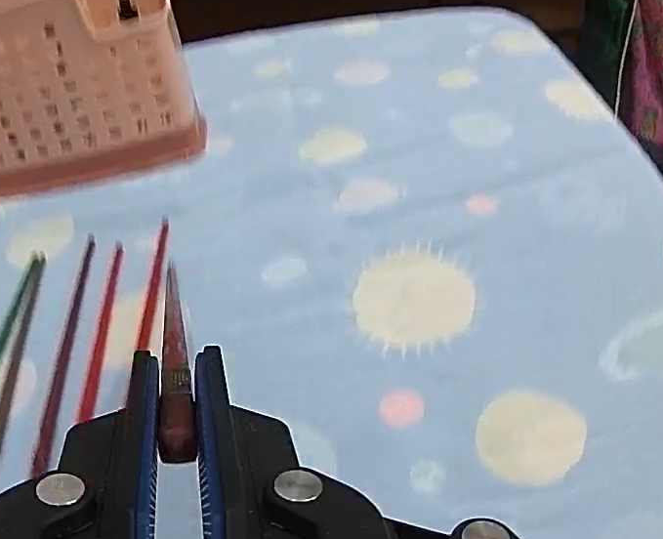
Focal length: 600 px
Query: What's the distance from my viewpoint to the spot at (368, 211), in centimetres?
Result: Depth: 34.8 centimetres.
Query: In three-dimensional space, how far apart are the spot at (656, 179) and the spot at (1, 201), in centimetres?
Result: Straight line: 45.9 centimetres.
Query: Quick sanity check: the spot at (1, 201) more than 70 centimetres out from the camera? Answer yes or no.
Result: No
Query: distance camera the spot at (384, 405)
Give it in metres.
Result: 0.254 metres.
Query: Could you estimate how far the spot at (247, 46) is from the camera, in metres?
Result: Its depth is about 0.559 metres.
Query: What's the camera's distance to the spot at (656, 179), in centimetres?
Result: Looks like 34.0 centimetres.
